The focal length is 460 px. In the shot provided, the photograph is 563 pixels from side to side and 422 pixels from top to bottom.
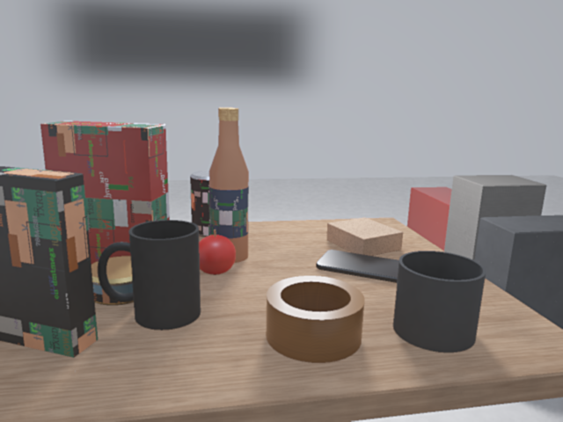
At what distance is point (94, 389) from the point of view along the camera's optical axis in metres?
0.408

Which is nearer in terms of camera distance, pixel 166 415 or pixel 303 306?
pixel 166 415

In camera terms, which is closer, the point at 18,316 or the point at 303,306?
the point at 18,316

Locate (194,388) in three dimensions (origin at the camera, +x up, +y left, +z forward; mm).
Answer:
(-159, 78, 414)

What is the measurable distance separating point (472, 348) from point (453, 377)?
2.56 inches

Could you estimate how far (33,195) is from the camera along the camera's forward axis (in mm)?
418

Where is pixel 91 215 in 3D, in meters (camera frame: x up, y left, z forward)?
(-0.007, 0.271, 0.658)

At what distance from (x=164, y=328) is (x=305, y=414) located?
0.620 feet

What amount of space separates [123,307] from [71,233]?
0.159 metres

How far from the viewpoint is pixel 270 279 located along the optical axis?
65.1 cm

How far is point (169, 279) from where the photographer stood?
49.5cm

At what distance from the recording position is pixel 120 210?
64.9 cm

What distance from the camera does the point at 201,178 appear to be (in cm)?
79.5

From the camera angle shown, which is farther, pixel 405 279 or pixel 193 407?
pixel 405 279

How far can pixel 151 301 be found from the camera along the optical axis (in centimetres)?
50.1

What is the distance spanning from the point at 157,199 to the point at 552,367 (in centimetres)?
52.0

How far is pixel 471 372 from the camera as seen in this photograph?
0.447 m
